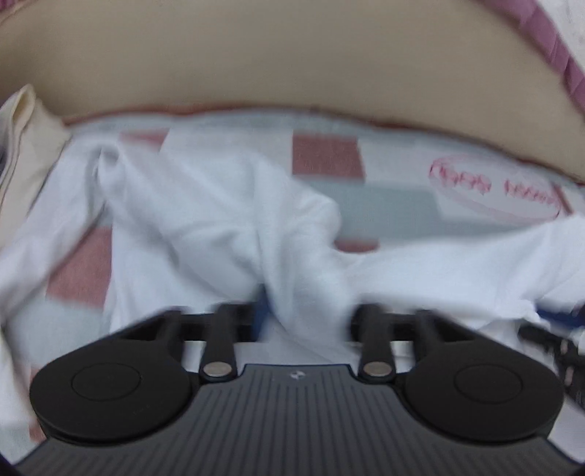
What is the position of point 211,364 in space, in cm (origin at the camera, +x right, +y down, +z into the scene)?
(-2.1, 3.2, 6.3)

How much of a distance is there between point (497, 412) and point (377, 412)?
1.13 inches

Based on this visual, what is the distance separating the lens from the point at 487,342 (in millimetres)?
63

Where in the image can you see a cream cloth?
(26, 132)

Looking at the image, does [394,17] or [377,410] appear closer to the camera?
[377,410]

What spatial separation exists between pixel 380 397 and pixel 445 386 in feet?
0.054

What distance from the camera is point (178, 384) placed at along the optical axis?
5.3cm

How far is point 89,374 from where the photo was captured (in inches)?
1.93

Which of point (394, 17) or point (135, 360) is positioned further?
point (394, 17)

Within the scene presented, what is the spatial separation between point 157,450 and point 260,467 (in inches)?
0.76

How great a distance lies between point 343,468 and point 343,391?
20mm

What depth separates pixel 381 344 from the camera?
74mm

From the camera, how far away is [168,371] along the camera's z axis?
0.057m

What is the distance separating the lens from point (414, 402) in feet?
0.155

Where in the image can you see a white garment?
[205,220]

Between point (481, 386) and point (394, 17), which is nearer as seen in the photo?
point (481, 386)

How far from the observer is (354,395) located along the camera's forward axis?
52mm

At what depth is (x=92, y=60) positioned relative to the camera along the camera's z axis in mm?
176

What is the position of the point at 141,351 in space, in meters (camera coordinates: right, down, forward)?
(-0.042, 0.030, 0.062)
